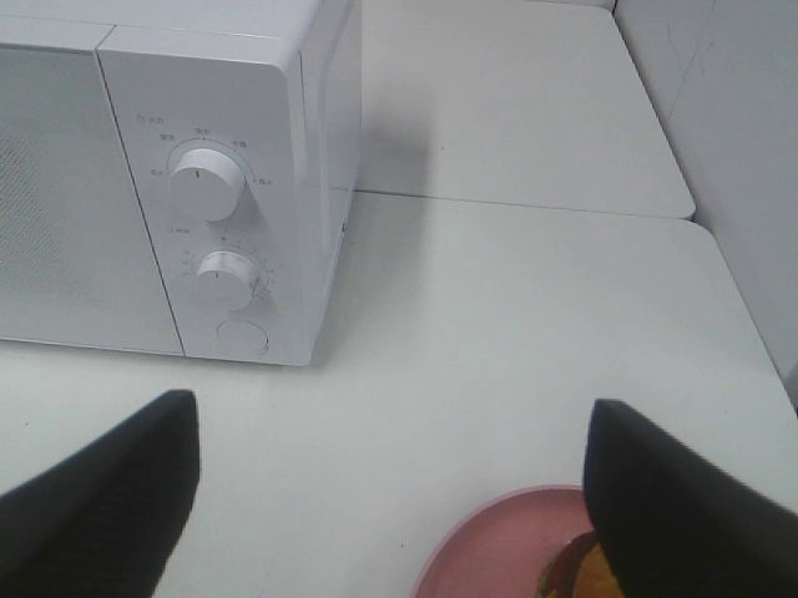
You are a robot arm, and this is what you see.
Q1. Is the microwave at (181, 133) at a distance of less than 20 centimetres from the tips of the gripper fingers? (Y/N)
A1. N

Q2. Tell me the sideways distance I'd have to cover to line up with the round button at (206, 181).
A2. For the fingers to line up with the round button at (206, 181), the hand should shift 9.7 centimetres left.

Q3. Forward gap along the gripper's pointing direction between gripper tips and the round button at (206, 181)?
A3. Along where the gripper points, the separation between its tips and the round button at (206, 181) is 22.5 centimetres.

